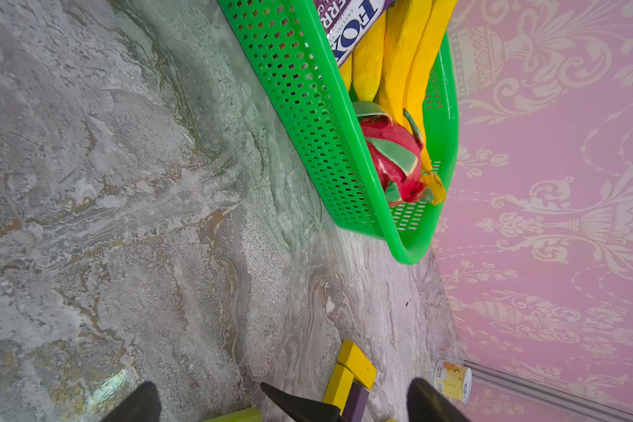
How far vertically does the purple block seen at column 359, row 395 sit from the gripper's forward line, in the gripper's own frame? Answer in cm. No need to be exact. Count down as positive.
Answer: +27
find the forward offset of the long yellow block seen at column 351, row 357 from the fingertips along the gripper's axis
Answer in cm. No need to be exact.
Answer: 20
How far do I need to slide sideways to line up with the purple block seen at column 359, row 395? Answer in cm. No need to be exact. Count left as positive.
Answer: -11
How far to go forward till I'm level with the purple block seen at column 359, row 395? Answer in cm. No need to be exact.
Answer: 19
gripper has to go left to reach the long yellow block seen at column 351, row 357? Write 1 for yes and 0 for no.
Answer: 0
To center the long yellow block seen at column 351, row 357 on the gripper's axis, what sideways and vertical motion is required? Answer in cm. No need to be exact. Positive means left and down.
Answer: -9, +21
